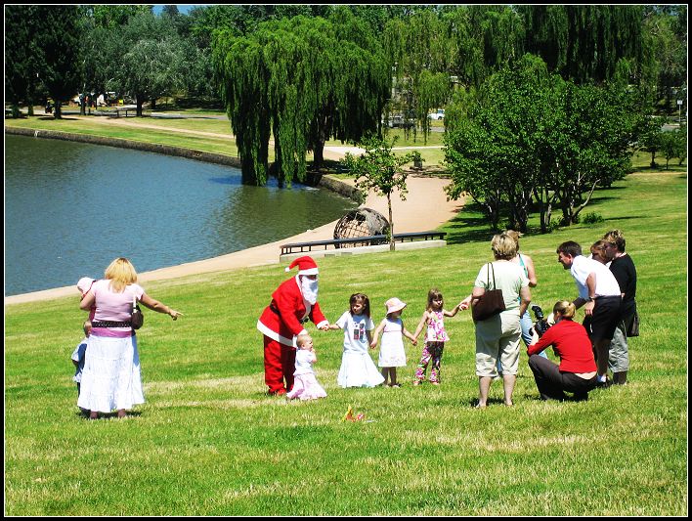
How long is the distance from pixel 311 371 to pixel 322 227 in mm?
35449

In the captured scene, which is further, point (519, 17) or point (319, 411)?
point (519, 17)

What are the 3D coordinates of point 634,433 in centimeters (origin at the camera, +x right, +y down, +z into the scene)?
(253, 151, 858)

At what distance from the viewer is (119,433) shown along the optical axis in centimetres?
984

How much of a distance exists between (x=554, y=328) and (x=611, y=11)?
4581 centimetres

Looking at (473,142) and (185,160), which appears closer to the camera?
(473,142)

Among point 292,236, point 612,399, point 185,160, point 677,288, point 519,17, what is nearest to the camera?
point 612,399

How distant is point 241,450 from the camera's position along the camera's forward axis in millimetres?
8711

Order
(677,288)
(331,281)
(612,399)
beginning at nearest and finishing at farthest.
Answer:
1. (612,399)
2. (677,288)
3. (331,281)

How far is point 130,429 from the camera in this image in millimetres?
10039

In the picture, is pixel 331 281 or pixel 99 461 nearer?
pixel 99 461

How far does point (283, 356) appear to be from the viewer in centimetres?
1198

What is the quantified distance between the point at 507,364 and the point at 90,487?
4.40 metres

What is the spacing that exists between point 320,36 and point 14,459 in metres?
52.3

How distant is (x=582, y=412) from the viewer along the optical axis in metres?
9.54

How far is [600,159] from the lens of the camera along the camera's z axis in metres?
35.1

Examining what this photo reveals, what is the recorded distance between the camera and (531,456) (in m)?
8.02

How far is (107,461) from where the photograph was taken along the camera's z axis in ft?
28.0

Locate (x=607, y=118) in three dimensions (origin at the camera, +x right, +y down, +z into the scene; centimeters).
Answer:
(972, -527, 3644)

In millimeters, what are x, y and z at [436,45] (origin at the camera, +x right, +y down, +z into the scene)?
(5603, -13327, 60750)

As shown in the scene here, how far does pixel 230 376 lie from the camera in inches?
610

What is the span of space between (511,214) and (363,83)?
20.3 meters

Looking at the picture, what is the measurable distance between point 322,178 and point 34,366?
4441 centimetres
